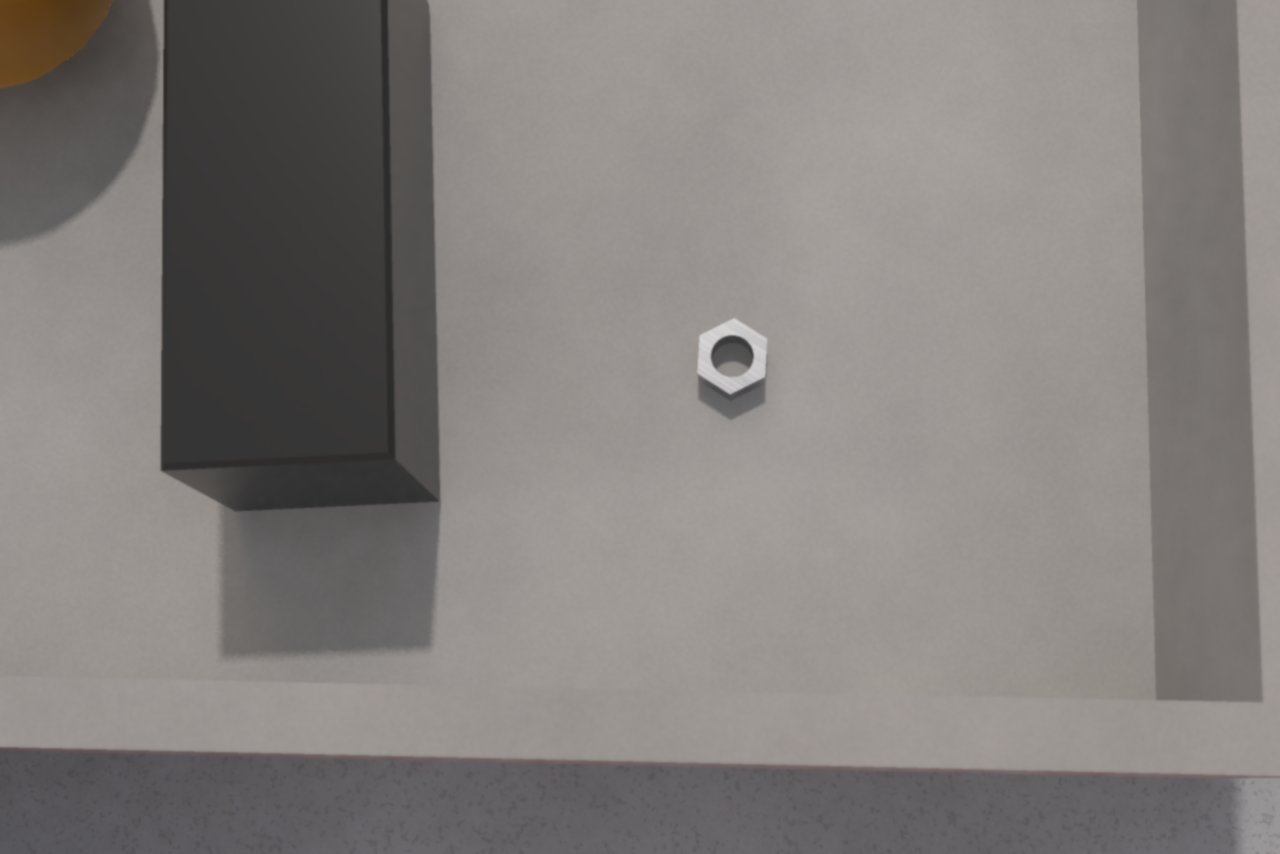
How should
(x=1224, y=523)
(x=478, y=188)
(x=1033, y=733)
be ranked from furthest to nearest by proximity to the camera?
(x=478, y=188), (x=1224, y=523), (x=1033, y=733)

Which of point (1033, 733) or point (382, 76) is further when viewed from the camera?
point (382, 76)

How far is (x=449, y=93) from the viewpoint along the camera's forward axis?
379 mm

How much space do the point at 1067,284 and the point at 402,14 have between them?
13.6cm

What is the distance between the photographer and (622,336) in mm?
367

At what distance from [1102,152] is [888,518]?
0.275 ft

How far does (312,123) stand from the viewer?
1.068 ft

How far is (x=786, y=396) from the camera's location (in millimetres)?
364

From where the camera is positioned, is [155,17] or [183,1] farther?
[155,17]

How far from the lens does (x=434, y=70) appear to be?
0.380 meters

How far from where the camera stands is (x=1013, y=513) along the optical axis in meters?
0.357

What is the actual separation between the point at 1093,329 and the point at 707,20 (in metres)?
0.098

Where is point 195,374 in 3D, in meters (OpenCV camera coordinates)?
(-0.075, -0.009, 0.318)

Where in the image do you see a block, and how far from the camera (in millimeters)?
(299,253), 321 millimeters

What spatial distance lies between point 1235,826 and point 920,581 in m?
0.073

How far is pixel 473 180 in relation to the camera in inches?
14.76

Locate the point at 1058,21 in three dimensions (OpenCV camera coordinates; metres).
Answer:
(0.083, -0.080, 0.375)

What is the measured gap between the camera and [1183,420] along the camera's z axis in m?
0.331
